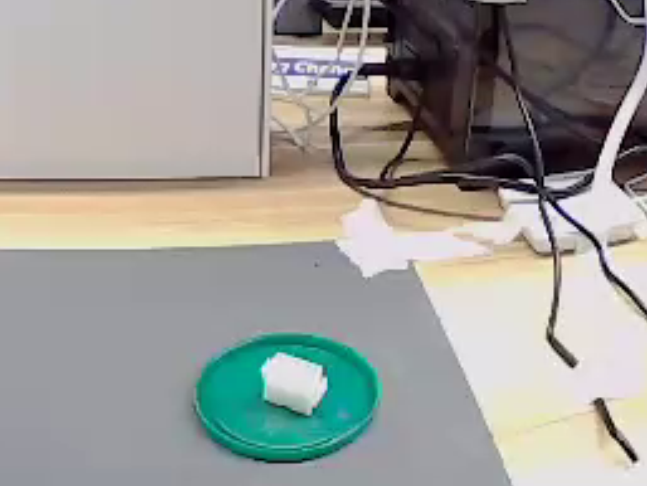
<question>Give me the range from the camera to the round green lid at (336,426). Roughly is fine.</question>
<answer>31 cm</answer>
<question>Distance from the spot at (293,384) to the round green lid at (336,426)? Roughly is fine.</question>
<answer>3 cm</answer>
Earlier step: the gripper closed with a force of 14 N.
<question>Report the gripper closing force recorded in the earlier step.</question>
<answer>14 N</answer>
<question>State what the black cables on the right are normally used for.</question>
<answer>Carrying power or data</answer>
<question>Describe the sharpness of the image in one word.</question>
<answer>Blurry</answer>
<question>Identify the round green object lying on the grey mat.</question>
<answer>It is a shallow green dish or lid with a raised rim.</answer>
